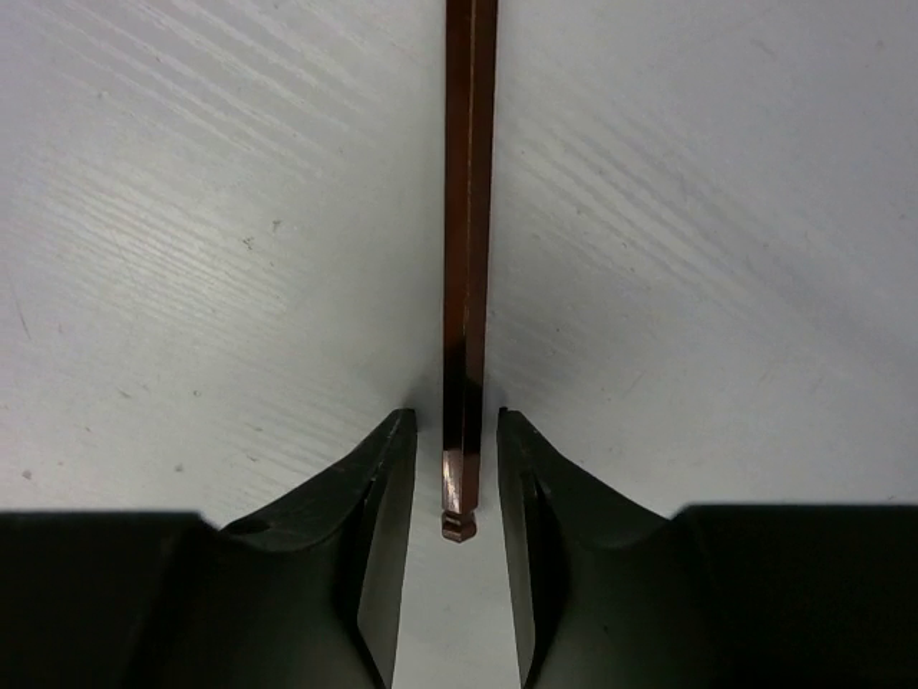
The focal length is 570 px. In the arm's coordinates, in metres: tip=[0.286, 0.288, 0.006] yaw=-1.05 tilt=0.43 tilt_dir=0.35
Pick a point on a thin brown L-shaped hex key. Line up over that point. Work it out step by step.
Thin brown L-shaped hex key: pixel (466, 405)
Going straight down, the gripper lands at: (454, 421)
Gap right in the image ~ 0.004 m
Gap up in the image ~ 0.005 m
Image right, in the arm's axes = (cos(yaw), sin(yaw)) = (cos(-1.05), sin(-1.05)) = (0.498, -0.867)
Image up, in the arm's axes = (-sin(yaw), cos(yaw)) = (0.867, 0.498)
Move = gap right * image right + gap up * image up = 0.004 * (0.498, -0.867) + 0.005 * (0.867, 0.498) = (0.006, -0.001) m
New position = tip + move = (0.286, 0.288) + (0.006, -0.001) = (0.292, 0.287) m
Length of the move = sqrt(0.006**2 + (-0.001)**2) = 0.006 m
Lined up before moving (within 0.02 m)? 0.006 < 0.02, so yes
